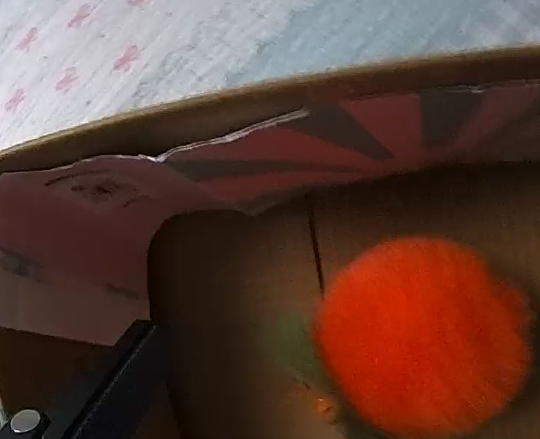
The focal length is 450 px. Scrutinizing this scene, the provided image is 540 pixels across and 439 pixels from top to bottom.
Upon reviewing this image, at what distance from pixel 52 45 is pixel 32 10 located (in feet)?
0.129

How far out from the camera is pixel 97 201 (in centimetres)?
15.6

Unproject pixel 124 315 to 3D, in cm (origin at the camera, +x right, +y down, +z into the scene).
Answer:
(-5.9, 3.8, 17.4)

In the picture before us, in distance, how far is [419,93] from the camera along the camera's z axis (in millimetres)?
100

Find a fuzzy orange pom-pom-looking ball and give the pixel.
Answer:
(424, 336)

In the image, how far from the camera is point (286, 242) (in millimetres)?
191

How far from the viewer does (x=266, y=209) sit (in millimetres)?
192

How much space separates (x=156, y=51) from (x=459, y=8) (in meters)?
0.152

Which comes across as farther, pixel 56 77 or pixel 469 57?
pixel 56 77

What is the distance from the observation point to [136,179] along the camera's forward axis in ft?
0.461

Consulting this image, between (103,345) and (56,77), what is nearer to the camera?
(103,345)

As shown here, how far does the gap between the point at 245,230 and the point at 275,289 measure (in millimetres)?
28

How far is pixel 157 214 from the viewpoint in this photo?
7.34 inches

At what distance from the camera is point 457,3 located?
184mm

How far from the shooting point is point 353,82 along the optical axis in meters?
0.095

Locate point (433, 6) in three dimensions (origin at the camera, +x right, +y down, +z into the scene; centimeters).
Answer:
(7.4, -10.1, 18.7)

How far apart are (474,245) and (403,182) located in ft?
0.131

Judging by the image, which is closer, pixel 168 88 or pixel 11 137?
pixel 168 88
